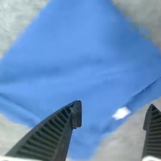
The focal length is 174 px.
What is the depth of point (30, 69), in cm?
21.2
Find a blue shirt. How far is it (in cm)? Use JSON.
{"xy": [77, 62], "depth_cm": 20.9}
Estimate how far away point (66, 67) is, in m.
0.21
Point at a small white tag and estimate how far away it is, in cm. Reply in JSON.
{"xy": [121, 113], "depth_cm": 22.0}
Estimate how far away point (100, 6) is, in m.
0.20
